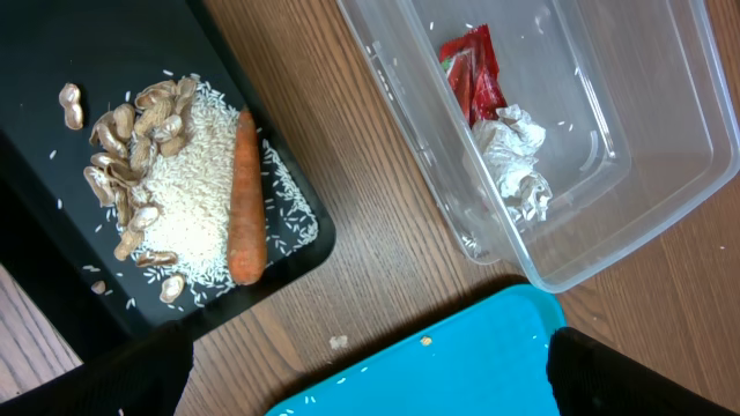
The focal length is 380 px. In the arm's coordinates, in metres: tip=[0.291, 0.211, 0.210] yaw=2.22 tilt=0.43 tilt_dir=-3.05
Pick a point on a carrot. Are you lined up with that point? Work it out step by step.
Carrot: at (248, 246)
Where the gripper would land: (307, 226)
Offset right in the picture ≈ -0.044 m
Offset up in the picture ≈ -0.010 m
Picture right, in the arm's axes = (cos(yaw), sin(yaw)) = (cos(2.22), sin(2.22)) = (-0.605, 0.797)
Picture up, in the arm's axes = (-sin(yaw), cos(yaw)) = (-0.797, -0.605)
Move = offset right · picture right + offset up · picture up = -0.044 · (-0.605, 0.797) + (-0.010) · (-0.797, -0.605) = (0.035, -0.029) m
Target = tip + move = (0.291, 0.211) + (0.035, -0.029) = (0.326, 0.182) m
Length of the move = √(0.035² + (-0.029)²) = 0.045 m
Lined up (within 0.02 m)? 0.045 ≥ 0.02, so no
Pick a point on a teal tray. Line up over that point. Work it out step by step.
Teal tray: at (474, 374)
Where the gripper would land: (307, 226)
Offset right in the picture ≈ 0.156 m
Offset up in the picture ≈ -0.145 m
Picture right, in the arm's axes = (cos(yaw), sin(yaw)) = (cos(2.22), sin(2.22)) = (-0.605, 0.797)
Picture up, in the arm's axes = (-sin(yaw), cos(yaw)) = (-0.797, -0.605)
Move = offset right · picture right + offset up · picture up = 0.156 · (-0.605, 0.797) + (-0.145) · (-0.797, -0.605) = (0.021, 0.212) m
Target = tip + move = (0.291, 0.211) + (0.021, 0.212) = (0.312, 0.423) m
Length of the move = √(0.021² + 0.212²) = 0.213 m
Lined up before the move (within 0.02 m)? 0.213 ≥ 0.02, so no
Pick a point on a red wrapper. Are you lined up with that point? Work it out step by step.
Red wrapper: at (466, 52)
Where the gripper would land: (307, 226)
Offset right in the picture ≈ 0.120 m
Offset up in the picture ≈ 0.138 m
Picture right, in the arm's axes = (cos(yaw), sin(yaw)) = (cos(2.22), sin(2.22)) = (-0.605, 0.797)
Picture up, in the arm's axes = (-sin(yaw), cos(yaw)) = (-0.797, -0.605)
Move = offset right · picture right + offset up · picture up = 0.120 · (-0.605, 0.797) + 0.138 · (-0.797, -0.605) = (-0.183, 0.012) m
Target = tip + move = (0.291, 0.211) + (-0.183, 0.012) = (0.108, 0.223) m
Length of the move = √((-0.183)² + 0.012²) = 0.183 m
Lined up (within 0.02 m)? 0.183 ≥ 0.02, so no
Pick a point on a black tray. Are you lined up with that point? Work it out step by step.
Black tray: at (101, 45)
Where the gripper would land: (307, 226)
Offset right in the picture ≈ -0.140 m
Offset up in the picture ≈ 0.128 m
Picture right, in the arm's axes = (cos(yaw), sin(yaw)) = (cos(2.22), sin(2.22)) = (-0.605, 0.797)
Picture up, in the arm's axes = (-sin(yaw), cos(yaw)) = (-0.797, -0.605)
Move = offset right · picture right + offset up · picture up = -0.140 · (-0.605, 0.797) + 0.128 · (-0.797, -0.605) = (-0.017, -0.189) m
Target = tip + move = (0.291, 0.211) + (-0.017, -0.189) = (0.274, 0.022) m
Length of the move = √((-0.017)² + (-0.189)²) = 0.190 m
Lined up (within 0.02 m)? 0.190 ≥ 0.02, so no
